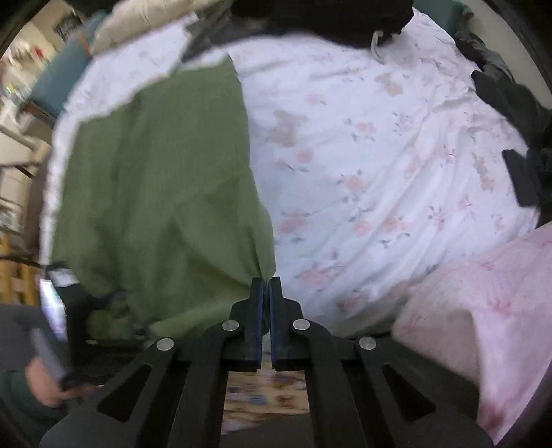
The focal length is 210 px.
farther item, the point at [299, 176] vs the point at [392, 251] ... point at [299, 176]
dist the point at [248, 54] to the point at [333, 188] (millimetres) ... 369
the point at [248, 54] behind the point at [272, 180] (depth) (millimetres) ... 77
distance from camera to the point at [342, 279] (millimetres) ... 234
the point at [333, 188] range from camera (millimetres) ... 260
